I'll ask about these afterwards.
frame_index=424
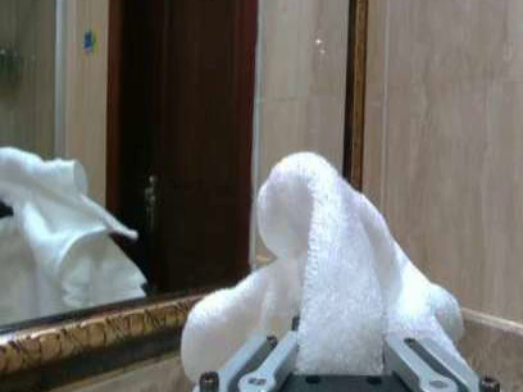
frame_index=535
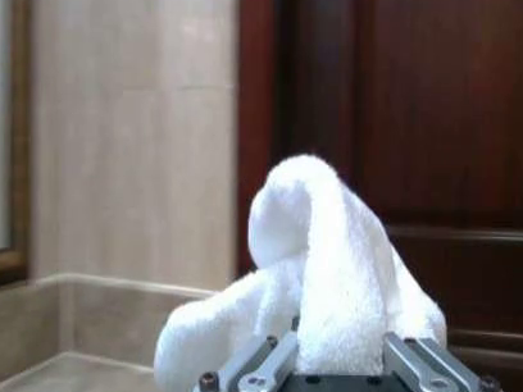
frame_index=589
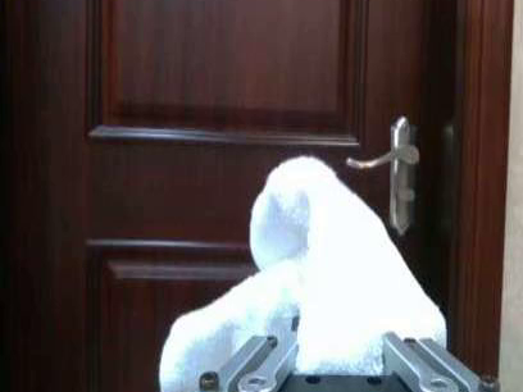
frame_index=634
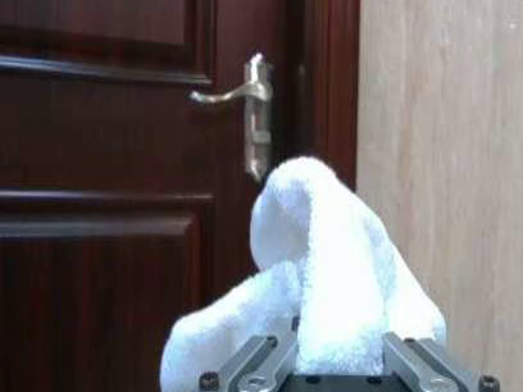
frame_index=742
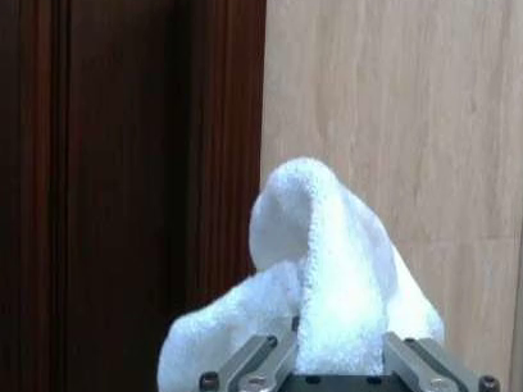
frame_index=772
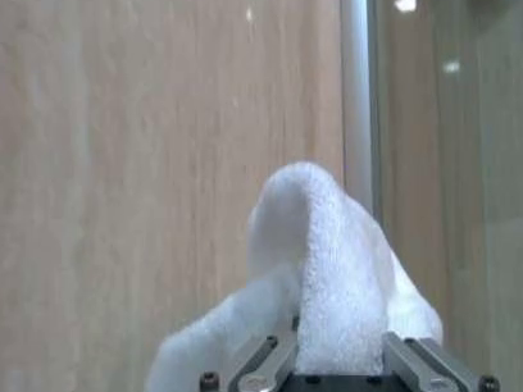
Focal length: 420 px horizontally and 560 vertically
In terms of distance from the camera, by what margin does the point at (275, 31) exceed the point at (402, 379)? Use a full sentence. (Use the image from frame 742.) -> The distance from the camera to the point at (275, 31) minus the distance to the point at (402, 379) comes out to 338 mm.
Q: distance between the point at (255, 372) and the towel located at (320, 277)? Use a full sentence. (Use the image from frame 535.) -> The Euclidean distance from the point at (255, 372) to the towel located at (320, 277) measures 45 mm.
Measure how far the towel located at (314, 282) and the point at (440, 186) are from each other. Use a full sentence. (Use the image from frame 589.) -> Measured in 3D, the distance from the towel located at (314, 282) to the point at (440, 186) is 540 mm.
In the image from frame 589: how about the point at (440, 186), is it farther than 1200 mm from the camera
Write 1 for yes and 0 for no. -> 0
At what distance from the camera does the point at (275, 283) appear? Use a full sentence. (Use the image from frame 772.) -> The point at (275, 283) appears at a camera distance of 229 mm.
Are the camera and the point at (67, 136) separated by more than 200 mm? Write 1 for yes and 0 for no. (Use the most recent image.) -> 1
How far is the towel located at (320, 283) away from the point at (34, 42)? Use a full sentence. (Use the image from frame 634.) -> The real-world distance between the towel located at (320, 283) and the point at (34, 42) is approximately 596 mm.
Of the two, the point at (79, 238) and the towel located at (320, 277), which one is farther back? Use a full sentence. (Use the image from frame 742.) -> Of the pair the point at (79, 238) and the towel located at (320, 277), the one farther out is the point at (79, 238).
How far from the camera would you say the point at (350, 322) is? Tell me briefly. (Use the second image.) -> The camera depth at the point at (350, 322) is 166 mm.
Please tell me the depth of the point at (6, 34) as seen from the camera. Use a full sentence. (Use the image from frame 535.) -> From the lens, the point at (6, 34) is about 778 mm away.
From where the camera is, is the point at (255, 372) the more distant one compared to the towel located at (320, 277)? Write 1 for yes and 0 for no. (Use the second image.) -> 0
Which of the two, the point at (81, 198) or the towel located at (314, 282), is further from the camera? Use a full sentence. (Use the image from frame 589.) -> Of the point at (81, 198) and the towel located at (314, 282), the more distant from the viewpoint is the point at (81, 198).
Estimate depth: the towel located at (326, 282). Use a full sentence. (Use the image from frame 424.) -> From the lens, the towel located at (326, 282) is about 183 mm away.
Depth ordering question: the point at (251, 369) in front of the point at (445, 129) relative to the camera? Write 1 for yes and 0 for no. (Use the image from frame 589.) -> 1
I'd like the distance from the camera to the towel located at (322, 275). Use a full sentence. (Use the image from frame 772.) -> The camera is separated from the towel located at (322, 275) by 187 mm.
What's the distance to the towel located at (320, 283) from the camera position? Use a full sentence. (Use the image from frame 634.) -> The towel located at (320, 283) appears at a camera distance of 174 mm.
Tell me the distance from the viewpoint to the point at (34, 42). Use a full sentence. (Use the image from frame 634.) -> The camera sees the point at (34, 42) at a depth of 626 mm.
